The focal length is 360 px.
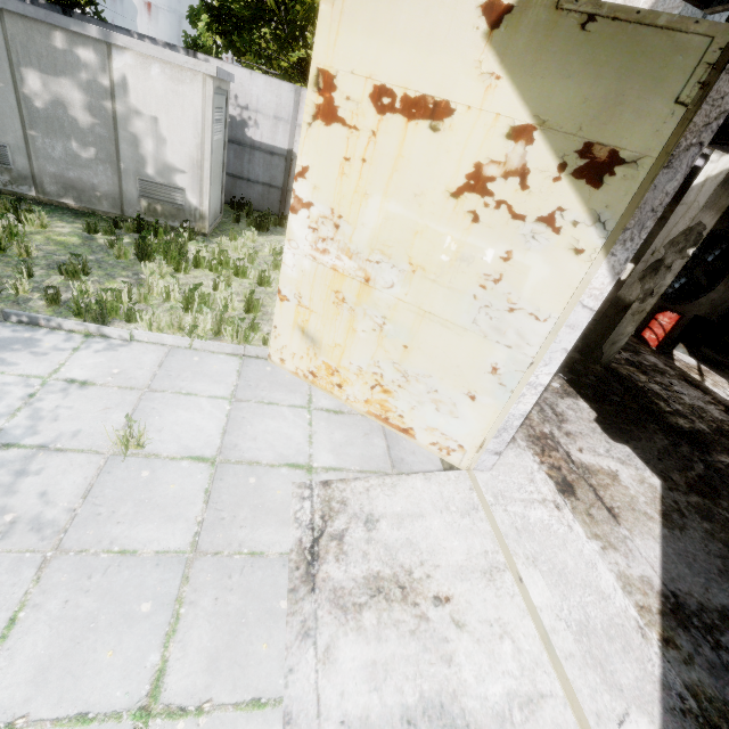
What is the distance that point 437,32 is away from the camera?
269cm

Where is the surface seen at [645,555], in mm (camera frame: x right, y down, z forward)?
(2929, 1990, 3803)

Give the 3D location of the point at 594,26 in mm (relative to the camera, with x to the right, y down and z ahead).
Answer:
(1462, -2152, 2322)

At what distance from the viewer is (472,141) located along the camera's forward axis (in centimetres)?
286

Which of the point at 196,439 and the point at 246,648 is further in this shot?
the point at 196,439

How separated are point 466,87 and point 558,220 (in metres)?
1.22

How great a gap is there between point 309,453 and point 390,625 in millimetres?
1931

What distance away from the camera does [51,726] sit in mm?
2098

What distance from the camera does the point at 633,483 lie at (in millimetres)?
4766

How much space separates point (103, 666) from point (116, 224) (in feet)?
27.9

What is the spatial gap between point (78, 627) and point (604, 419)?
22.6 ft

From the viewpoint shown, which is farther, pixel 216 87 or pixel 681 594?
pixel 216 87

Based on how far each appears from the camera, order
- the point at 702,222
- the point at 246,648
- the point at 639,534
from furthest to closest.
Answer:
the point at 702,222 → the point at 639,534 → the point at 246,648

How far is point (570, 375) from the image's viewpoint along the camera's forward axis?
700 cm

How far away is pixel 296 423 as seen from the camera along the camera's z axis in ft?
15.2

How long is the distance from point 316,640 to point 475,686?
3.85ft

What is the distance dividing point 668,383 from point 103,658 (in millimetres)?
10338

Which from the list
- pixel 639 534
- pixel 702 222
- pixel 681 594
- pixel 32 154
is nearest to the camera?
pixel 681 594

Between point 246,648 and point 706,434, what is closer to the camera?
point 246,648

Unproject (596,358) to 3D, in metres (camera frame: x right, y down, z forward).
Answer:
(5.00, -0.14, 7.86)

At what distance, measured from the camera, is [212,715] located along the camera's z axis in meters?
2.30

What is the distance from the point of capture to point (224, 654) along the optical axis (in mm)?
2566

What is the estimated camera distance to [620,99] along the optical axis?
7.87ft
